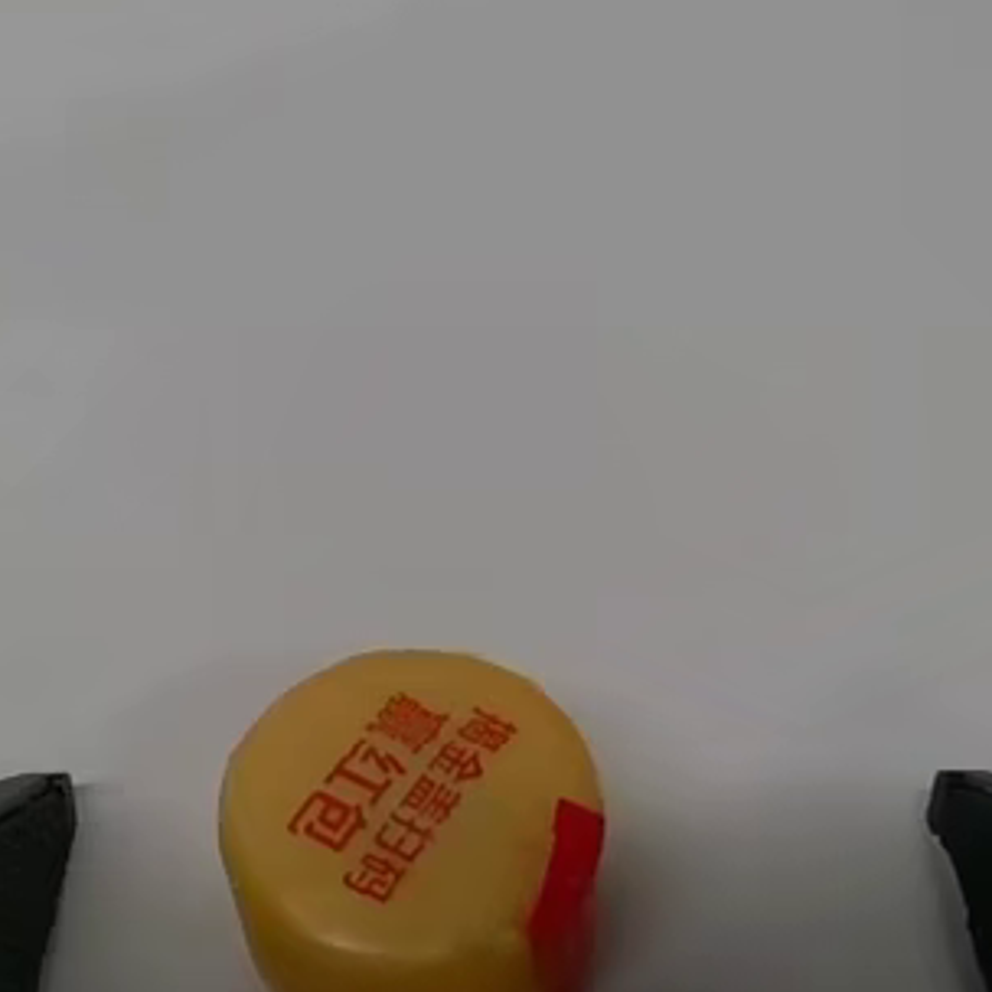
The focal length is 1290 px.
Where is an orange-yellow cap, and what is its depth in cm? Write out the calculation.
Position in the image: (412, 814)
Endpoints: (218, 836), (596, 867)
Size in pixels = sqrt((596 - 218)^2 + (867 - 836)^2) = 379 px
Actual size ≈ 2.7 cm
Depth = focal length * actual size / size in pixels = 1290 * 2.7 / 379 = 9.2 cm
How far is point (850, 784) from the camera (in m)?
0.113
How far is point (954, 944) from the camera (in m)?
0.104
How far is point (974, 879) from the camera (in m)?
0.090
